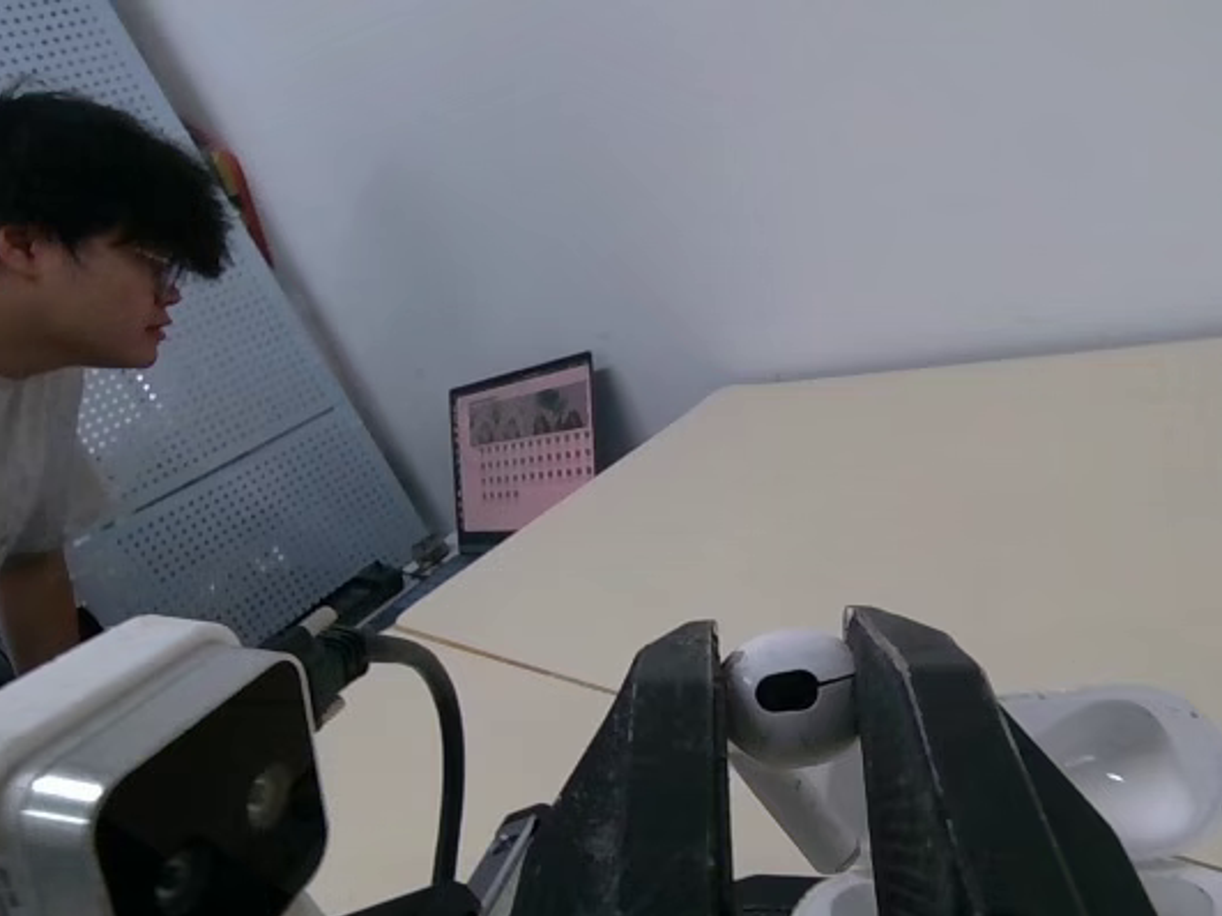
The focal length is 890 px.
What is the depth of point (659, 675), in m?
0.08
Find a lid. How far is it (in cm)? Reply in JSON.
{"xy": [1149, 760], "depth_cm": 9.2}
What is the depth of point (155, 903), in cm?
10.5
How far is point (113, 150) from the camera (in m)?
0.82
